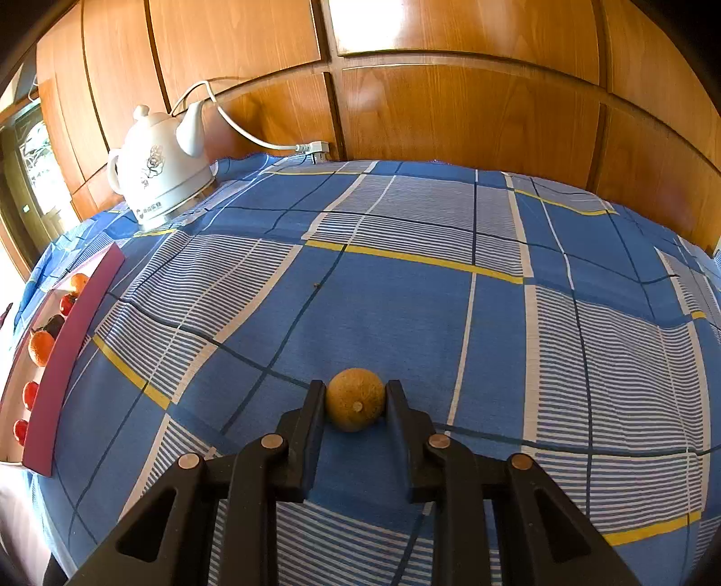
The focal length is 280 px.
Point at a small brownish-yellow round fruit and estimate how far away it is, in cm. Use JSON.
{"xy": [356, 391], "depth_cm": 10.7}
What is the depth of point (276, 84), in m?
0.307
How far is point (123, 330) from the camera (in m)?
0.166
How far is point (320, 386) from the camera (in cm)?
11.1
